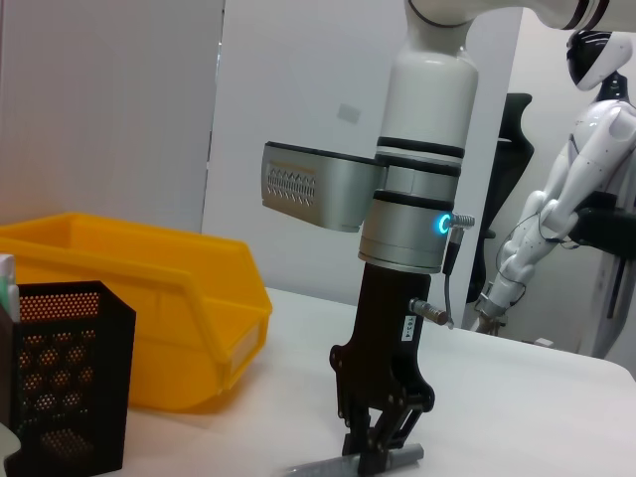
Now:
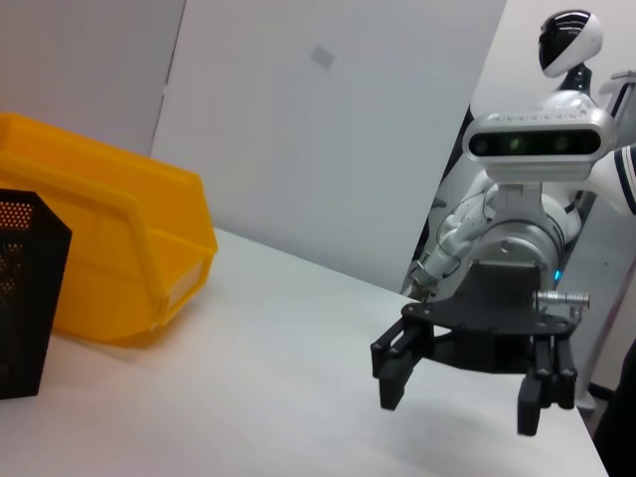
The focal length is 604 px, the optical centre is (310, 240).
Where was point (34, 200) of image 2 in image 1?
[99, 288]
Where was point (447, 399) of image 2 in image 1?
[520, 430]
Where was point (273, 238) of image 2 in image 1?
[327, 290]
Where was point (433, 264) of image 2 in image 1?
[498, 293]
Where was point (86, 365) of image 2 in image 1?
[164, 435]
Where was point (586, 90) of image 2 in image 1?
[625, 97]
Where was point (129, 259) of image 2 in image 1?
[190, 330]
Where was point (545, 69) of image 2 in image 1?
[578, 83]
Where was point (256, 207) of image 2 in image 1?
[307, 263]
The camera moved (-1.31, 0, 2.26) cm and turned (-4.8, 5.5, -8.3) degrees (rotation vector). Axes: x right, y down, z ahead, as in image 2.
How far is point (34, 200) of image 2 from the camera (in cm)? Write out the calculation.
Match in image 1: (99, 288)
Lens distortion: small
With the camera's turn undone = (99, 288) rotated by (4.8, -5.5, 8.3) degrees = (31, 202)
Disparity in x = 31 - 34 = -3 px, too small to triangulate
Depth ~ 39.6 cm
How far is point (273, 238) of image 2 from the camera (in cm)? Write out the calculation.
Match in image 1: (327, 290)
Lens distortion: small
With the camera's turn undone = (327, 290) rotated by (4.8, -5.5, 8.3) degrees = (265, 237)
Disparity in x = 265 - 273 = -8 px, too small to triangulate
Depth ~ 86.8 cm
